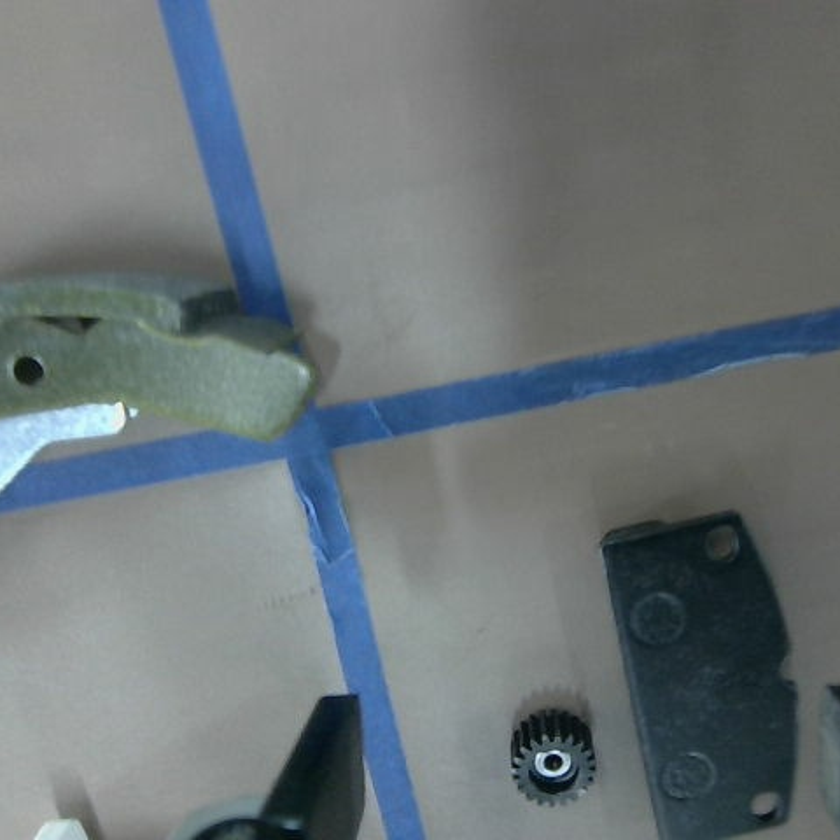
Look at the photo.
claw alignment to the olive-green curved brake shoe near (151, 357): 9 cm to the left; 7 cm up.
